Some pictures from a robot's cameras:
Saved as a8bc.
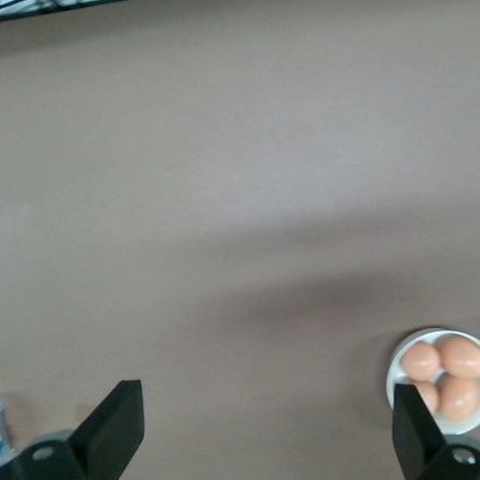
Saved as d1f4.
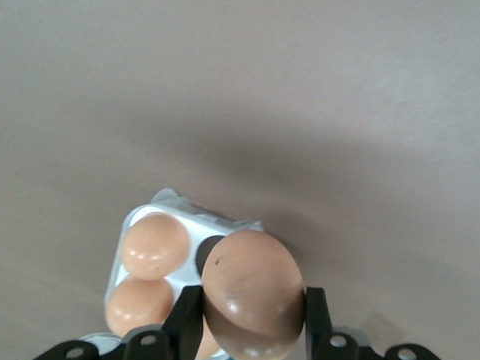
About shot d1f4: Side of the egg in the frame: left.
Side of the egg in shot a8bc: right.
